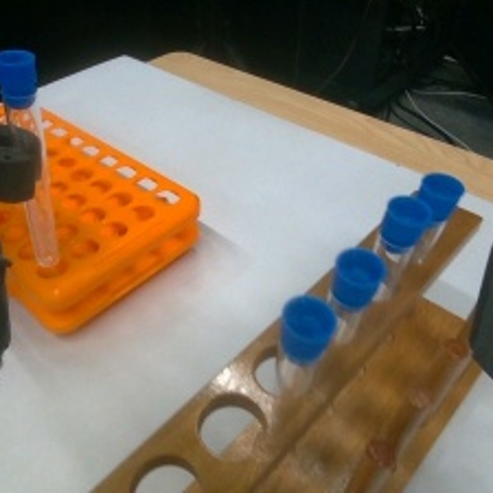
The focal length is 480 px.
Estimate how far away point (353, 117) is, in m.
0.527
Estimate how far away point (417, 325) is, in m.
0.270
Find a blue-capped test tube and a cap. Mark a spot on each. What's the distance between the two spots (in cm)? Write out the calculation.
Blue-capped test tube: at (14, 60), depth ≈ 19.3 cm
Cap: at (360, 270), depth ≈ 16.2 cm
Offset in the image plane ≈ 15.4 cm
Depth offset = 19.3 − 16.2 = 3.1 cm
Total distance = √(offset in the image plane² + depth offset²) = √(15.4² + 3.1²) = 15.7 cm
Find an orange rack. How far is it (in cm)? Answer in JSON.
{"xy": [128, 213], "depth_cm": 31.0}
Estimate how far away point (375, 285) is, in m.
0.153
